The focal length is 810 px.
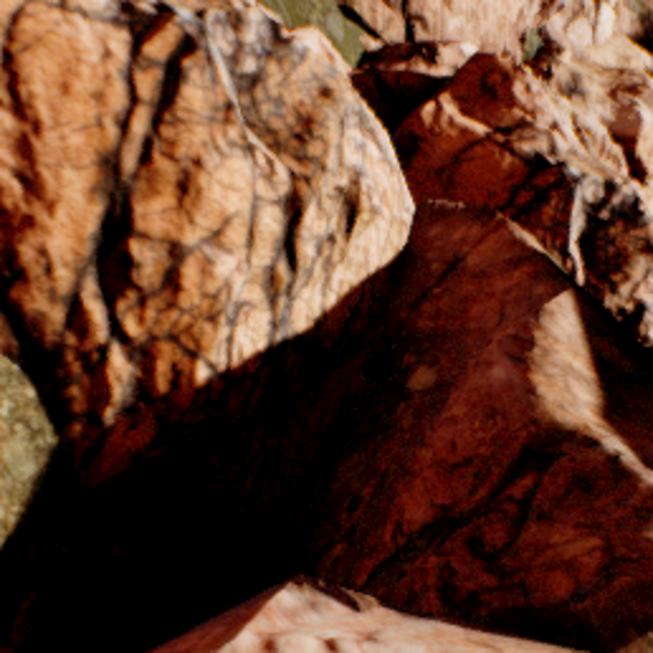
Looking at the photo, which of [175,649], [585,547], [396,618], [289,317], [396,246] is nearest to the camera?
[175,649]

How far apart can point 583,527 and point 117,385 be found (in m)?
8.90

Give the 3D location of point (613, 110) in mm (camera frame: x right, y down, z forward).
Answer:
(13459, -9888, 37792)

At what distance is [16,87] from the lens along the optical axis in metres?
15.7

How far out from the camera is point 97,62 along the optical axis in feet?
52.9

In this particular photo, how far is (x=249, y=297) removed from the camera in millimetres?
16637

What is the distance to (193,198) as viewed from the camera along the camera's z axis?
53.0ft

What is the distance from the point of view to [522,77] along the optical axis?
84.5 feet

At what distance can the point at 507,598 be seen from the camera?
10.2 metres

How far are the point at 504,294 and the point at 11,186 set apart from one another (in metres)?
10.2

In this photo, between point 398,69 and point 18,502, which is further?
point 398,69

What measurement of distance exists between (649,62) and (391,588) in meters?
43.2

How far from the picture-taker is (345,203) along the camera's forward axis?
1849cm

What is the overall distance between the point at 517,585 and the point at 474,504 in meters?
2.57

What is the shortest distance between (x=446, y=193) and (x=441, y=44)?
24.5 ft

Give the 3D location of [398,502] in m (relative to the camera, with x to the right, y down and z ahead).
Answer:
(1.33, 3.17, 14.18)

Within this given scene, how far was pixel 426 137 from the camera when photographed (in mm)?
24638

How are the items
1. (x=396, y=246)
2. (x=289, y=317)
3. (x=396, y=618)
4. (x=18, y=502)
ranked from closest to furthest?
(x=396, y=618) → (x=18, y=502) → (x=289, y=317) → (x=396, y=246)

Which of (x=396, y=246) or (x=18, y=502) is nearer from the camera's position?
(x=18, y=502)

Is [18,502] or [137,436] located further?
[137,436]

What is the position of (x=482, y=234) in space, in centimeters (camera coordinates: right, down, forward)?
(404, -227, 2070)

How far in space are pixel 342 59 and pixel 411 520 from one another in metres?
18.7

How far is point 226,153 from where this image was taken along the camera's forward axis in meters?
16.5
